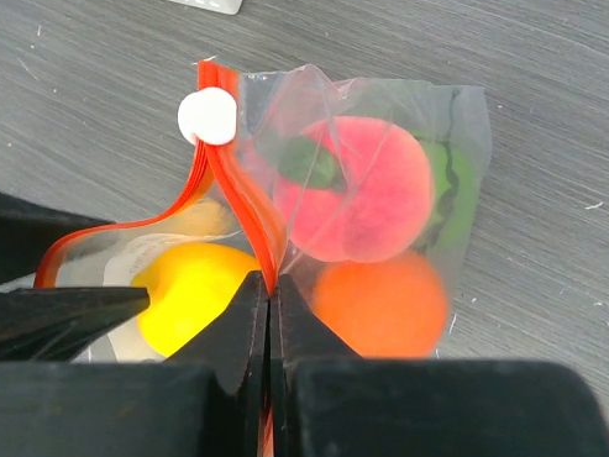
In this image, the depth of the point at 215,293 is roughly 22.2 cm.
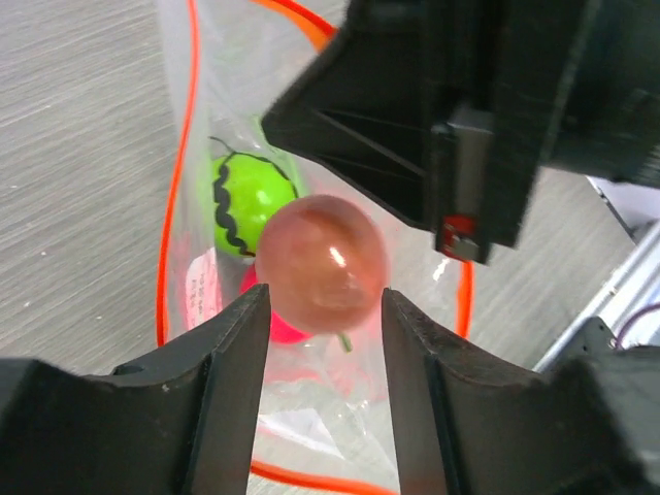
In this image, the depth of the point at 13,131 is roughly 34.8 cm.
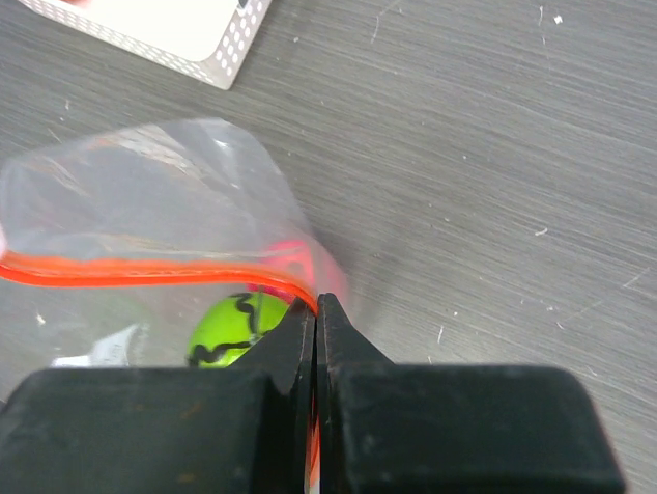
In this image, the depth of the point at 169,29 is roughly 44.6 cm.
